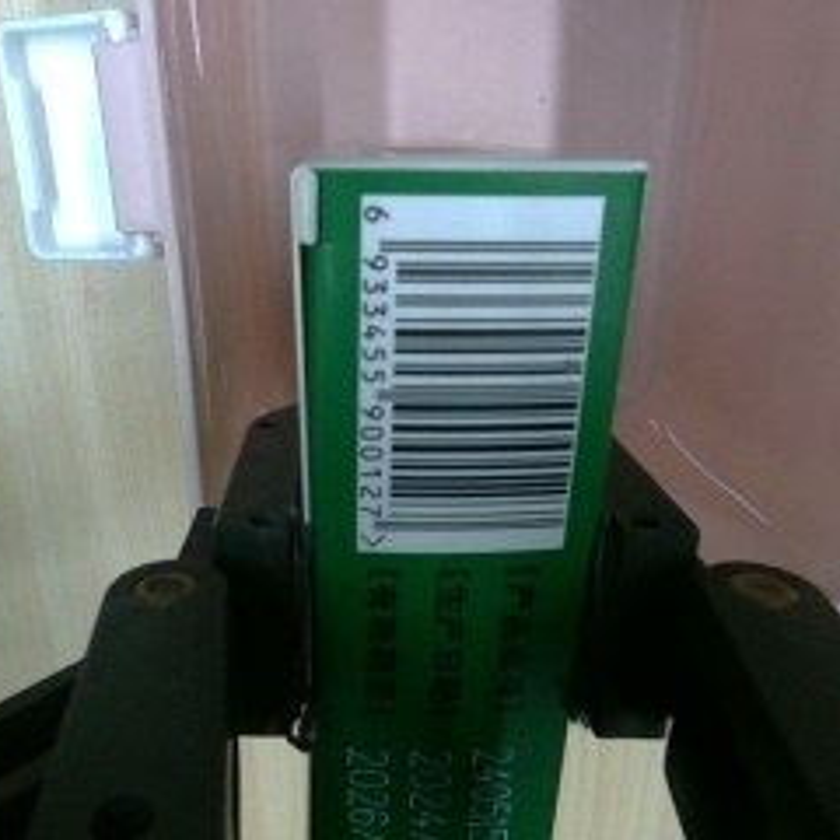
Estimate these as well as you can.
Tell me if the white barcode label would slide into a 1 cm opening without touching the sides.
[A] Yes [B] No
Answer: [B] No
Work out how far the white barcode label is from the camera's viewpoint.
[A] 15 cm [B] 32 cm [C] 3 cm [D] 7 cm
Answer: [D] 7 cm
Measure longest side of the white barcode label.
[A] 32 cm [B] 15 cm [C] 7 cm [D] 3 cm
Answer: [D] 3 cm
